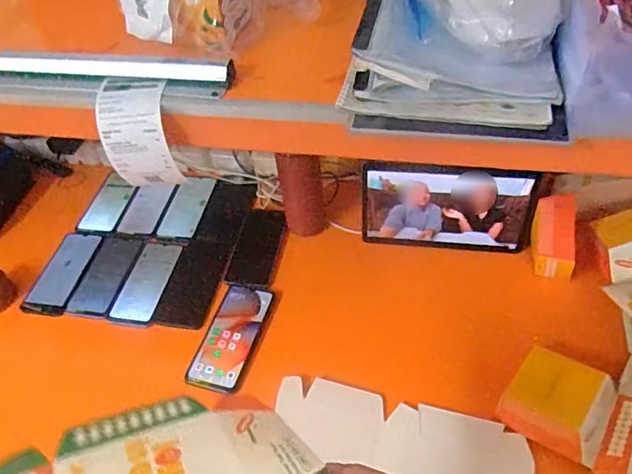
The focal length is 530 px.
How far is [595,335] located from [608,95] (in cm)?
37.0

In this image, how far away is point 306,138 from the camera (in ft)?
1.921

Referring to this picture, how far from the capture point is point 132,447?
35.6cm

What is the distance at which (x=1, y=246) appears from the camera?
3.099 ft

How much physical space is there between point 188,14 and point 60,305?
48.9 centimetres

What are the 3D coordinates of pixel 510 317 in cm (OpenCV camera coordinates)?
(28.6, 11.9, 77.2)

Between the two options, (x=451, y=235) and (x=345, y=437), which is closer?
(x=345, y=437)

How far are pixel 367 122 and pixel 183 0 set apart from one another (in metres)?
0.258

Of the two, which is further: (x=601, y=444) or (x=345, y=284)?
(x=345, y=284)

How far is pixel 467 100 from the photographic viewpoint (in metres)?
0.520

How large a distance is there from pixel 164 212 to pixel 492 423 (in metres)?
0.618

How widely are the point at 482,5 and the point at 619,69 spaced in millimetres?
132

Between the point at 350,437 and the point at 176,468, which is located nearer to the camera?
the point at 176,468

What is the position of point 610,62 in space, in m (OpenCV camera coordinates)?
(0.250, -0.149, 0.446)

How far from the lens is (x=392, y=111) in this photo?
1.755 feet

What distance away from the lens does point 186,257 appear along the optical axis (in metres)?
0.862

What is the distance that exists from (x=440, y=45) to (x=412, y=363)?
0.407m

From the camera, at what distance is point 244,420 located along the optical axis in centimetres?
38.1

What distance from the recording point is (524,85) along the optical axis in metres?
0.520

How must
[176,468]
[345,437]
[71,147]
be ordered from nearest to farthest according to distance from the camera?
1. [176,468]
2. [345,437]
3. [71,147]

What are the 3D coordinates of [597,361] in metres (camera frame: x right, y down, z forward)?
(0.366, 0.161, 0.682)

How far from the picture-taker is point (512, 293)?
0.790 m

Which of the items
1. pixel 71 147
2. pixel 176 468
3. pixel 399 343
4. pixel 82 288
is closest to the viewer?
pixel 176 468
